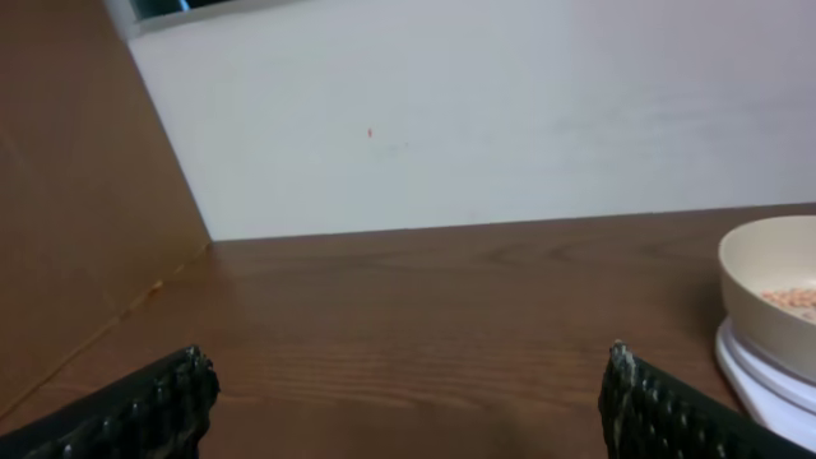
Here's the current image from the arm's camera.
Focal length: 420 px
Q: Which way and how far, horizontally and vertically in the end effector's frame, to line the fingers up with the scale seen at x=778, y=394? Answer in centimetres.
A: right by 26.6 cm, down by 16.5 cm
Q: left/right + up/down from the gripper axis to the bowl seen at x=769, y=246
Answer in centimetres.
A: right by 31.8 cm, down by 10.0 cm
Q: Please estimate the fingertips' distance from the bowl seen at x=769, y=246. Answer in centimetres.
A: 41.6 cm
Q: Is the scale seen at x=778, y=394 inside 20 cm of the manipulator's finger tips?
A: no
